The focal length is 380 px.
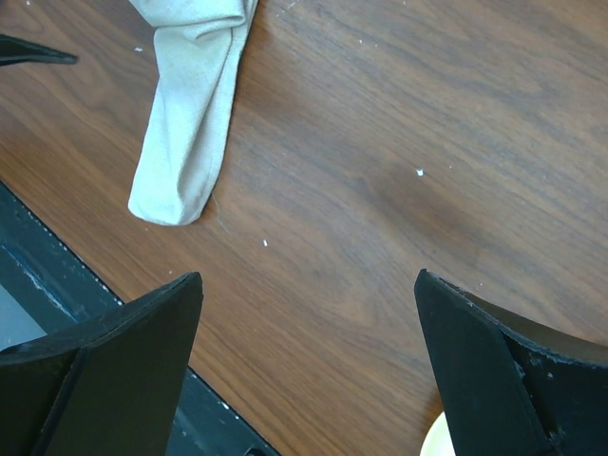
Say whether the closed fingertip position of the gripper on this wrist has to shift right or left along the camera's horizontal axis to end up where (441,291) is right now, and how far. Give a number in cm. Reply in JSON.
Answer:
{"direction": "right", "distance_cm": 4.4}

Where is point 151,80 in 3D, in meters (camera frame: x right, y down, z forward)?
(-0.147, -0.141, 0.339)

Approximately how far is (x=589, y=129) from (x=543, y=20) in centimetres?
7.4

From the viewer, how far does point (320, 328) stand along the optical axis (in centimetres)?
32.0

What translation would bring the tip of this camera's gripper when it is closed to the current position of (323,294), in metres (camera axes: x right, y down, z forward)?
(0.011, 0.033, 0.165)

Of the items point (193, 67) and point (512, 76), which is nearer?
point (512, 76)

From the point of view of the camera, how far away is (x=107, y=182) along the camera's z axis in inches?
14.85

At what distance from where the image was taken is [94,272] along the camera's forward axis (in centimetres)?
40.5

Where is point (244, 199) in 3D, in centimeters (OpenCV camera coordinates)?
(-5.8, -3.0, 32.5)

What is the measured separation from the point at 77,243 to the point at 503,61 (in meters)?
0.435

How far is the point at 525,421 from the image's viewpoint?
7.4 cm

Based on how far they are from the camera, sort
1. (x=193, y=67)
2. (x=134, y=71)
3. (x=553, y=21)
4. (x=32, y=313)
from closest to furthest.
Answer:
(x=553, y=21), (x=193, y=67), (x=134, y=71), (x=32, y=313)

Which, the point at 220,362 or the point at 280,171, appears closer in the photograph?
the point at 280,171

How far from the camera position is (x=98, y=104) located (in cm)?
36.5

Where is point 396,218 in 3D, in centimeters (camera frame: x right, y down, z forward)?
(6.4, -1.2, 28.3)

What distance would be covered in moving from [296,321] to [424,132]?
0.610 ft

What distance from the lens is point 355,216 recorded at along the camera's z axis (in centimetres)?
29.3

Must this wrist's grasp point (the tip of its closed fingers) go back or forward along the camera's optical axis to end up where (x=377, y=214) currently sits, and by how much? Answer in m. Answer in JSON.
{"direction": "forward", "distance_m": 0.138}

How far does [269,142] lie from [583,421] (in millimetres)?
282

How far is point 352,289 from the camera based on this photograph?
304mm

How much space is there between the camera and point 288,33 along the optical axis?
11.36 inches

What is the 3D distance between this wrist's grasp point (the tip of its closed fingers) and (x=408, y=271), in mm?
157

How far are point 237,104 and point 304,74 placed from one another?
64 mm

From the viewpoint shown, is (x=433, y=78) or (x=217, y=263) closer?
(x=433, y=78)

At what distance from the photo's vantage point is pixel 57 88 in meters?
0.381

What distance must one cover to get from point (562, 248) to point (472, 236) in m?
0.057

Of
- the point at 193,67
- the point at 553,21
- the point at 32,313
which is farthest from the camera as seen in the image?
the point at 32,313
